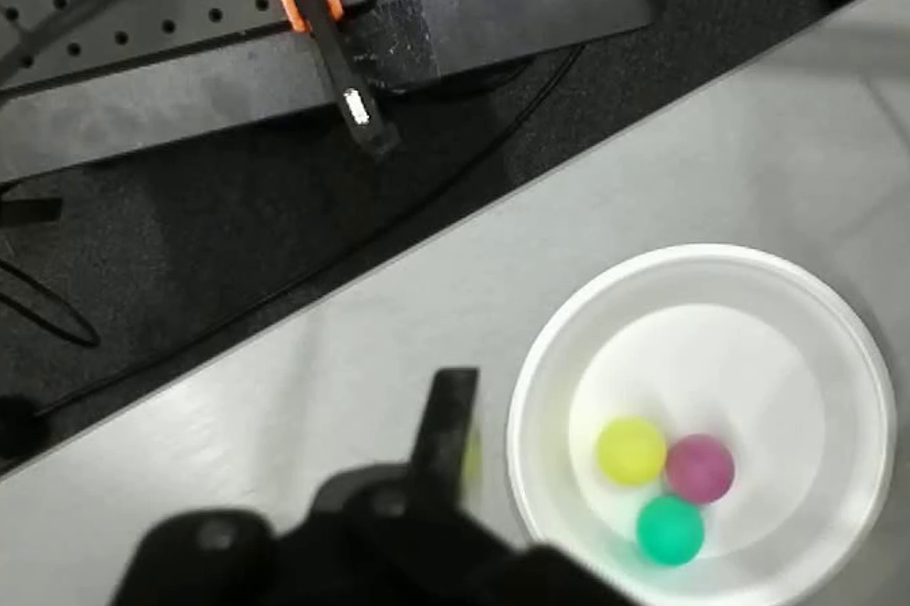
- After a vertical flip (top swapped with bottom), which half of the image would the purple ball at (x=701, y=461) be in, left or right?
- right
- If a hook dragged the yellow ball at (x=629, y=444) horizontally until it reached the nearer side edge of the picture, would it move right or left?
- right
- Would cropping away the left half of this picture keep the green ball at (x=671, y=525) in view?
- yes
